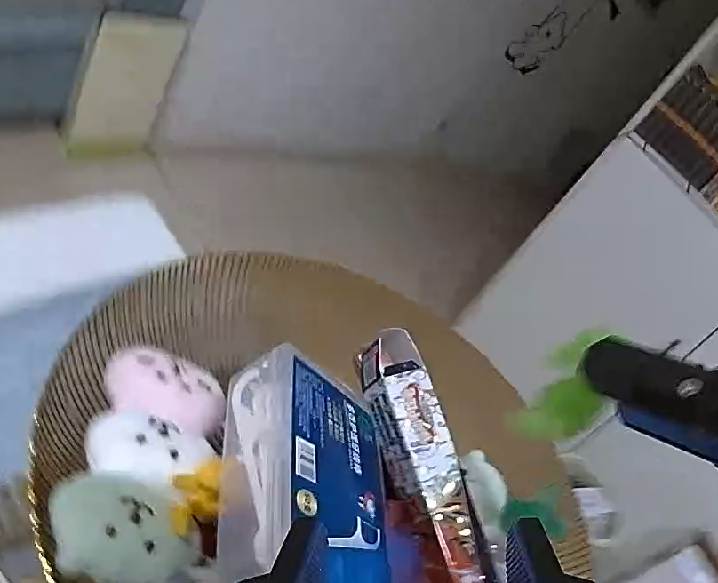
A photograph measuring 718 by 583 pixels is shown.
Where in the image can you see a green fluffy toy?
(564, 387)

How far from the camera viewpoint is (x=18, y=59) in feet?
4.49

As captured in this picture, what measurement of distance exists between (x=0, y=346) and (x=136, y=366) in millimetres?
112

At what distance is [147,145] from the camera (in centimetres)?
179.2

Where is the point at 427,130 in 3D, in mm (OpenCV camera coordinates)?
(323, -808, 2629)

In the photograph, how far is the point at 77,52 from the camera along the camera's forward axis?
4.894ft

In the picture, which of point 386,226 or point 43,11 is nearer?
point 43,11

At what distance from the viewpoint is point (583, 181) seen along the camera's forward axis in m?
1.29

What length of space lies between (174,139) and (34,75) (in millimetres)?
588

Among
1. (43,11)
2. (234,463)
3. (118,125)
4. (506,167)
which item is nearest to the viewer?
(234,463)

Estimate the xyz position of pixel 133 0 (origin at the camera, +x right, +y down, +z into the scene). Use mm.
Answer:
(-722, -954, 1468)

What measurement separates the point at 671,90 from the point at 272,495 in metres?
1.36

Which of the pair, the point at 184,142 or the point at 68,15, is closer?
the point at 68,15

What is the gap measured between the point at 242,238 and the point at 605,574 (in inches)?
59.44

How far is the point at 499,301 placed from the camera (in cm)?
149.6

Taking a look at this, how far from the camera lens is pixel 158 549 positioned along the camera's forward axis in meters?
0.15

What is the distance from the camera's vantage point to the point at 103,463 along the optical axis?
0.542ft

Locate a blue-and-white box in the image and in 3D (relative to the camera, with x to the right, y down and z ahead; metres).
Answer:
[304, 442], at (-0.018, 0.047, 0.169)

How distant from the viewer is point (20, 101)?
1.48m

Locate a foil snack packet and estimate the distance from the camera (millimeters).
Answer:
(428, 459), 198 millimeters

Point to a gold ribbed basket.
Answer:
(135, 308)
